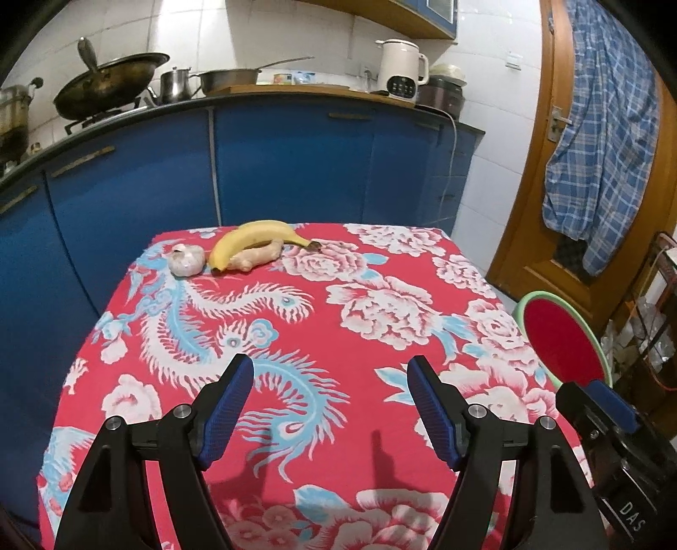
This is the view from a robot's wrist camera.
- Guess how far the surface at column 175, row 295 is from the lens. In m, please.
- 0.292m
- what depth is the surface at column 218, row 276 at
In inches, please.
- 12.9in
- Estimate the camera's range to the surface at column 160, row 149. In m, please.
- 0.382m
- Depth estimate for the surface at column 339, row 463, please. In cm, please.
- 16.4cm
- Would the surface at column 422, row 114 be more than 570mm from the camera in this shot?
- Yes
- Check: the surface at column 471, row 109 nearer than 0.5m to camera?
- No
